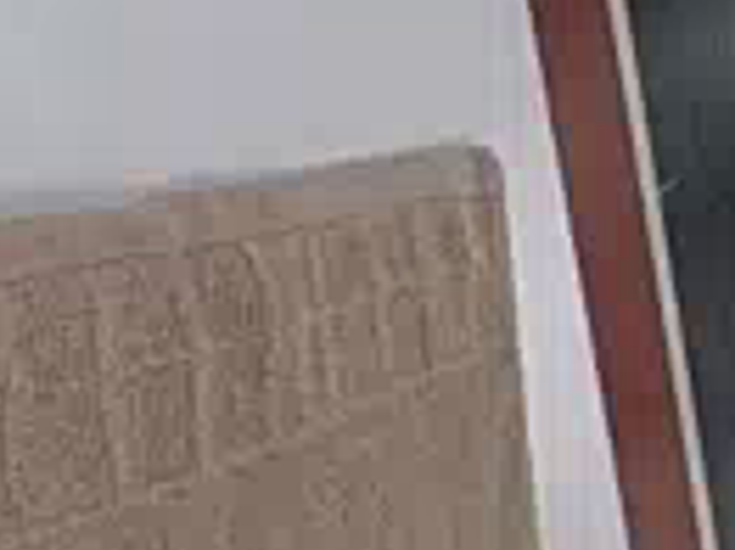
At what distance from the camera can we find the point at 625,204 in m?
2.946

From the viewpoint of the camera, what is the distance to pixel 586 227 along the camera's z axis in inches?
108.33

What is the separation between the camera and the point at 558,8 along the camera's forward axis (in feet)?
8.819

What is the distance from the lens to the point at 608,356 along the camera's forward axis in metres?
2.804

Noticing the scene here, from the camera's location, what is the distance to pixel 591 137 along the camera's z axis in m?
2.802

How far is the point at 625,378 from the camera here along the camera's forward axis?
288.0 cm

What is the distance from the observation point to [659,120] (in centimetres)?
317.1
